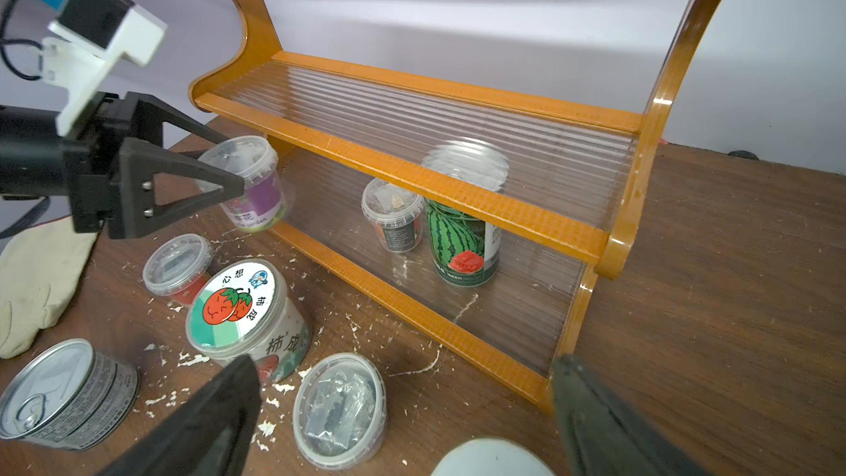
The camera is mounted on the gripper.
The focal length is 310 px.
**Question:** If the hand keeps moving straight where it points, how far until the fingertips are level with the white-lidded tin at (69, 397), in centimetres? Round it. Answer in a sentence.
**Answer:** Moving straight along its axis, the tool tip reaches the level of the white-lidded tin at (69, 397) after 10 cm.

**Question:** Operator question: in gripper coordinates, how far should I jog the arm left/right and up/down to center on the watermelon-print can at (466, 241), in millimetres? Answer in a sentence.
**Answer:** The gripper should go 55 mm to the right and 67 mm down.

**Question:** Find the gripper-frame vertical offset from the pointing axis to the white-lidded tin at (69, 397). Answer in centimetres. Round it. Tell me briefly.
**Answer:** It's 17 cm down in the gripper's frame.

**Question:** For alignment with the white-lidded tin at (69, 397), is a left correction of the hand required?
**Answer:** Yes

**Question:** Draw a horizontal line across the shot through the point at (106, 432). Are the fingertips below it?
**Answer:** No.

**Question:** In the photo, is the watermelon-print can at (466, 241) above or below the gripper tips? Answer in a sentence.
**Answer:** In the photo, the watermelon-print can at (466, 241) is above the gripper tips.

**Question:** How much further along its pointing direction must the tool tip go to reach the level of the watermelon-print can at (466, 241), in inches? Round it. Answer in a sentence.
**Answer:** The watermelon-print can at (466, 241) lies ahead of the gripper tips, along the gripper axis, by 7 in.

